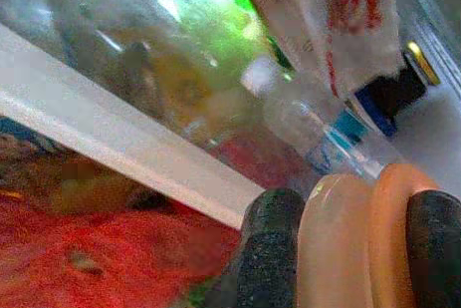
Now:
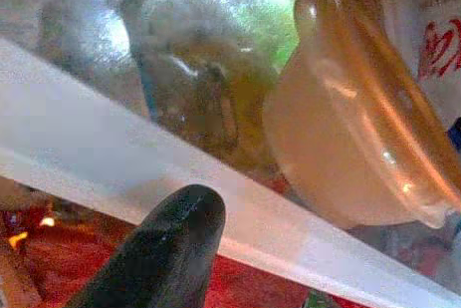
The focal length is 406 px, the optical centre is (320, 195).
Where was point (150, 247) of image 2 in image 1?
on the gripper
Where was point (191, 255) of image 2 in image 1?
on the gripper
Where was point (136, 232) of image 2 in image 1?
on the gripper
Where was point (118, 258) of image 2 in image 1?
on the gripper
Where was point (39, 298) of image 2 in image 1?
out of view
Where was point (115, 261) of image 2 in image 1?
on the gripper
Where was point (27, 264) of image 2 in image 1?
out of view
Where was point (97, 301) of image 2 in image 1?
on the gripper
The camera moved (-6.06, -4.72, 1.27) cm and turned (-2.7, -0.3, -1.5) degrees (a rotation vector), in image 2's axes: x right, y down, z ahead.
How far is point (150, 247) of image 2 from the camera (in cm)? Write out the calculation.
In image 1: it moves with the camera, so can't triangulate
Estimated depth ≈ 7.0 cm
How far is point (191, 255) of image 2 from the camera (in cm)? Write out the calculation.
In image 1: it moves with the camera, so can't triangulate
Estimated depth ≈ 7.5 cm
